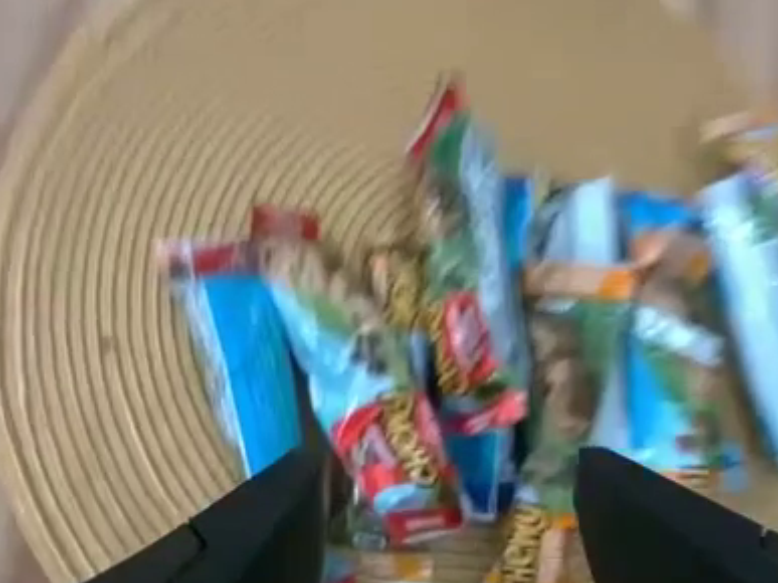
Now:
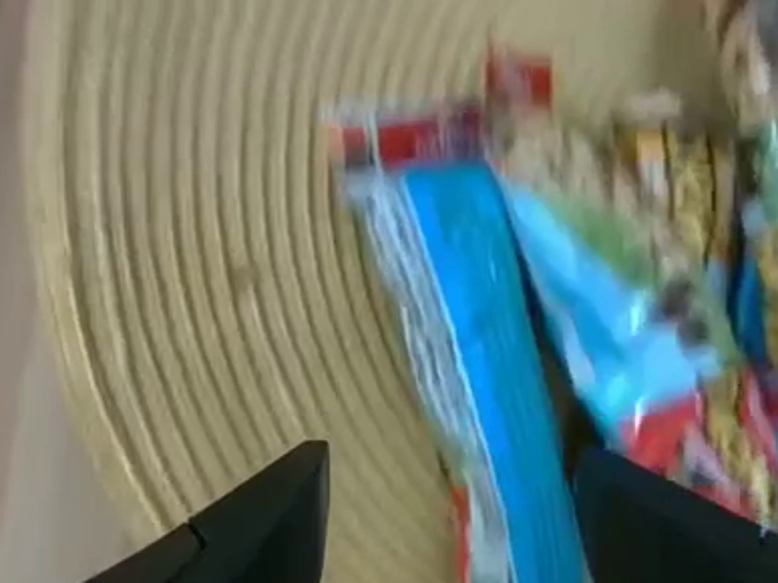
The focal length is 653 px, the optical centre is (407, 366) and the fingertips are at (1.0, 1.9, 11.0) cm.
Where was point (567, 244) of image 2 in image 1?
[305, 317]
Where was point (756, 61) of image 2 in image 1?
[428, 206]
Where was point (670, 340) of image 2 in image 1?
[363, 373]
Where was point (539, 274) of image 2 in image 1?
[291, 337]
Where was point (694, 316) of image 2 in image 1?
[378, 357]
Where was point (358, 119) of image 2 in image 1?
[180, 246]
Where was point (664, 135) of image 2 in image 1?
[389, 256]
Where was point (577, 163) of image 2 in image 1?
[308, 266]
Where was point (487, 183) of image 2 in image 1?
[260, 283]
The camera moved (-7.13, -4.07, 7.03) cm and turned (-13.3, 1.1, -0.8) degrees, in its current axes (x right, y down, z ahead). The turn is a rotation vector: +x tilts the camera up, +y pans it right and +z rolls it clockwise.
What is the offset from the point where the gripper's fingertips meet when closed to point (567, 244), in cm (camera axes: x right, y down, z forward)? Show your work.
Match in image 1: (305, 317)
Lens distortion: small
Corrected for the turn = (305, 317) rotated by (13.3, -1.1, 0.8) degrees = (289, 157)
Parallax in x = 289 − 567 = -278 px
Pixels from centre = 289 − 407 = -118 px
Depth = (focal length × move right − pixels from centre × move ahead) ÷ parallax = (653 × (-7.13) − (-118) × 7.03) ÷ (-278) = (-4655.89 − (-829.54)) ÷ (-278) = -3826.35 ÷ (-278) = 13.8 cm
Right of the camera = (x − centre x) × depth ÷ focal length = (567 − 407) × 13.8 ÷ 653 = 3.4 cm
Down from the camera = (y − centre y) × depth ÷ focal length = (244 − 366) × 13.8 ÷ 653 = -2.6 cm
Offset = (right, down, depth) − fingertips = (3.4, -2.6, 13.8) − (1.0, 1.9, 11.0) = (2.4, -4.5, 2.8) cm
Between the fingers? no
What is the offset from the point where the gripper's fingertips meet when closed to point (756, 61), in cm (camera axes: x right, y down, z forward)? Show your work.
Match in image 1: (428, 206)
Lens distortion: small
Corrected for the turn = (428, 206) rotated by (13.3, -1.1, 0.8) degrees = (420, 33)
Parallax in x = 420 − 756 = -336 px
Pixels from centre = 420 − 407 = 13 px
Depth = (focal length × move right − pixels from centre × move ahead) ÷ parallax = (653 × (-7.13) − 13 × 7.03) ÷ (-336) = (-4655.89 − 91.39) ÷ (-336) = -4747.28 ÷ (-336) = 14.1 cm
Right of the camera = (x − centre x) × depth ÷ focal length = (756 − 407) × 14.1 ÷ 653 = 7.5 cm
Down from the camera = (y − centre y) × depth ÷ focal length = (61 − 366) × 14.1 ÷ 653 = -6.6 cm
Offset = (right, down, depth) − fingertips = (7.5, -6.6, 14.1) − (1.0, 1.9, 11.0) = (6.5, -8.5, 3.1) cm
Between the fingers? no
